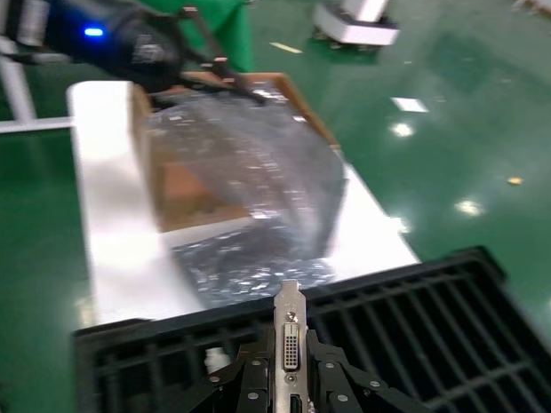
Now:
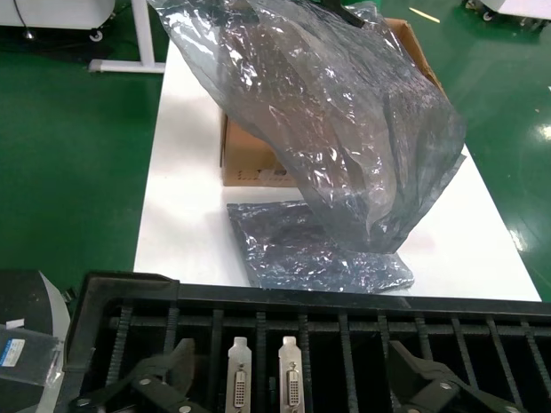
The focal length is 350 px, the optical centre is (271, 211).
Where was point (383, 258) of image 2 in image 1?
[308, 263]
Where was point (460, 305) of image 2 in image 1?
[370, 281]
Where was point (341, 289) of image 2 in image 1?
hidden
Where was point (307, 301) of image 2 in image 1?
[266, 306]
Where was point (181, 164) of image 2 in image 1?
[116, 221]
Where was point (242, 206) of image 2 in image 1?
[184, 247]
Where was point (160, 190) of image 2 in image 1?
[102, 249]
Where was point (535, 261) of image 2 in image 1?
[411, 238]
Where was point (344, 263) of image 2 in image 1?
[280, 274]
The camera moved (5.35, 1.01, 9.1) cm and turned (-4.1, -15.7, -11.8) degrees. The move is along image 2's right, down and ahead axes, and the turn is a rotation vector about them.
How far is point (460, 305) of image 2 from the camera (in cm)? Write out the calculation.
In image 1: (370, 281)
Lens distortion: small
Corrected for the turn = (370, 281) rotated by (4.1, 15.7, 11.8) degrees = (466, 293)
Disparity in y = 293 - 305 = -12 px
Pixels from centre = 293 - 211 = 82 px
Depth = (focal length * move down - pixels from centre * move ahead) / disparity = (350 * 1.01 - 82 * 9.1) / (-12) = (353.5 - 746.2) / (-12) = -392.7 / (-12) = 32.7 cm
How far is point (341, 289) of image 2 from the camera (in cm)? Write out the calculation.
In image 1: hidden, so can't triangulate
Depth by eye ≈ 45.8 cm
